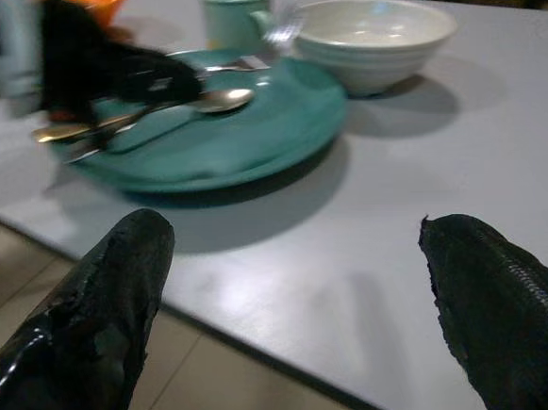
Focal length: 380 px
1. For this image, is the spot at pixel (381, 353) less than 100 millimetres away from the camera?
no
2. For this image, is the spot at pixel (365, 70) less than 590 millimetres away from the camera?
yes
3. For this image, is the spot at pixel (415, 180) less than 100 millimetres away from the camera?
no
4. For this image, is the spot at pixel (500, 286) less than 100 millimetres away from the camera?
yes
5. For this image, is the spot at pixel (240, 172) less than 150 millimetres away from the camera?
no
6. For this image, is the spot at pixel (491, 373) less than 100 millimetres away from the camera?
yes
